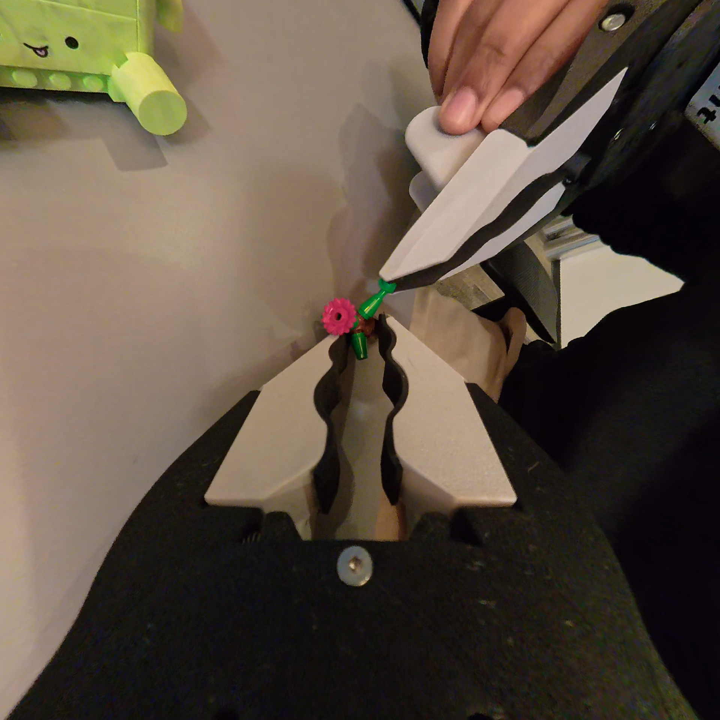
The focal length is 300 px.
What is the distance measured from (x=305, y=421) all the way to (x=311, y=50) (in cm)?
20.9

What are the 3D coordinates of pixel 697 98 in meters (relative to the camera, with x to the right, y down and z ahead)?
(0.150, -0.116, 0.134)

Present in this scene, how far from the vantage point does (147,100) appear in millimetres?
92

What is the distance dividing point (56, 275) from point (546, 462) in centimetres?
14.5

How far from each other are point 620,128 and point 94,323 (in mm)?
207

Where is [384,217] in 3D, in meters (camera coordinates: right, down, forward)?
(0.016, -0.091, 0.193)

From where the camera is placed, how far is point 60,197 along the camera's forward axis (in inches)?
3.65

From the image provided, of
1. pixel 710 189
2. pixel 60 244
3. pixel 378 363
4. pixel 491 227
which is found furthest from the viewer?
pixel 710 189

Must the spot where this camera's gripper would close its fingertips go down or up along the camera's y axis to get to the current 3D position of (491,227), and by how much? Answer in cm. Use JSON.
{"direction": "up", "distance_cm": 4.5}

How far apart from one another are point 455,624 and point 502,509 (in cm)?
2.6

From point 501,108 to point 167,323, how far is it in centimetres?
14.5

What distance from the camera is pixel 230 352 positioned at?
0.393 feet

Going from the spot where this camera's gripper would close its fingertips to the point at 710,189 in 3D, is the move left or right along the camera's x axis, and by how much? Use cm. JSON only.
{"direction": "right", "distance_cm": 24.8}

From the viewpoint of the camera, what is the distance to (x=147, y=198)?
10.8cm

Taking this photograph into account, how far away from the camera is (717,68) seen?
124mm

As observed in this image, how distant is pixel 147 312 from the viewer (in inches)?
4.07

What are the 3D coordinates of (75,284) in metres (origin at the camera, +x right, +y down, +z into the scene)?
(-0.087, -0.023, 0.093)

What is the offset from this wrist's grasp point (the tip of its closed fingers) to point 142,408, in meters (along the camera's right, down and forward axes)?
(-0.072, 0.030, -0.053)

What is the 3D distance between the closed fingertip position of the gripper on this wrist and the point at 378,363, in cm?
2.9

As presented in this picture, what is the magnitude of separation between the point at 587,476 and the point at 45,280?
311mm

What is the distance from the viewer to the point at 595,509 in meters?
0.212

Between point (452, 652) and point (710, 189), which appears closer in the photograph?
point (452, 652)

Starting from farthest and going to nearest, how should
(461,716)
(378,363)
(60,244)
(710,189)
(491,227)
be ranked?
(710,189), (378,363), (491,227), (60,244), (461,716)

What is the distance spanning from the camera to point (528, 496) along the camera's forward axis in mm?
65

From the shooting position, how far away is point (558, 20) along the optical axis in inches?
4.06

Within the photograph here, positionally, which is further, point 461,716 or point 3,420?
point 3,420

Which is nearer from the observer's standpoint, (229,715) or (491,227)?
(229,715)
